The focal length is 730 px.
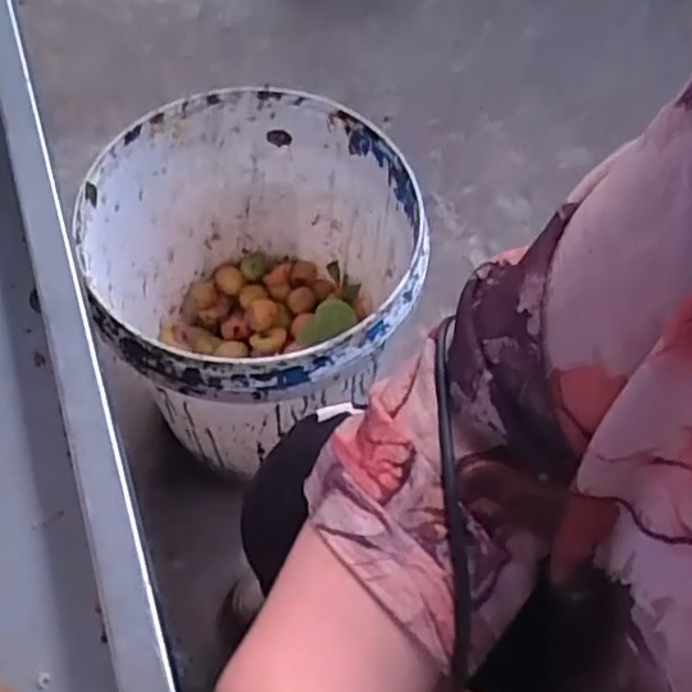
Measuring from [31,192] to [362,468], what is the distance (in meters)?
0.353

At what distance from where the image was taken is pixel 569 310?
26.9 cm

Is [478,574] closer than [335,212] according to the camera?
Yes

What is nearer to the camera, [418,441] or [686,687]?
[686,687]

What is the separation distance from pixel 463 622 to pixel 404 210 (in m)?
0.446

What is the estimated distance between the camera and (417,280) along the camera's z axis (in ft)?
2.016

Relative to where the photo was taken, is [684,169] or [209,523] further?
[209,523]

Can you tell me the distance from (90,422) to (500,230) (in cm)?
72.8

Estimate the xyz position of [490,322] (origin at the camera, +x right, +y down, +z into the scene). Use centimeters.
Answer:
(5.9, -1.0, 30.1)

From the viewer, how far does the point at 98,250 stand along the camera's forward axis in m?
0.682

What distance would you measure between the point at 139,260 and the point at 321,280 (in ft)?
0.751

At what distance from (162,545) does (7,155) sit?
0.463 meters

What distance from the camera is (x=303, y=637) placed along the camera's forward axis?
0.891ft

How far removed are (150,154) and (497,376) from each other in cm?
49.9

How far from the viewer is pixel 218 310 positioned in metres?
0.869

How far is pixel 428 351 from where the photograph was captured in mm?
331

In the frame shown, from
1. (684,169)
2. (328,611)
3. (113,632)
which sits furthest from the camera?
(113,632)

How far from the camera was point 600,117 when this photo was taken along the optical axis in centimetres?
115.7

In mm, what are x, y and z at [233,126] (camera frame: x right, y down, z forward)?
(-108, -211, 705)

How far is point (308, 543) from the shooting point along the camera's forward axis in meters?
0.302

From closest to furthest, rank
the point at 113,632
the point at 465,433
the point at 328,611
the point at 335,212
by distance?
1. the point at 328,611
2. the point at 465,433
3. the point at 113,632
4. the point at 335,212

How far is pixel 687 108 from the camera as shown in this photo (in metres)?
0.236

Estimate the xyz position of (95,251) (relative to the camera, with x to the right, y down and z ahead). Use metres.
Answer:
(-0.231, -0.087, 0.676)
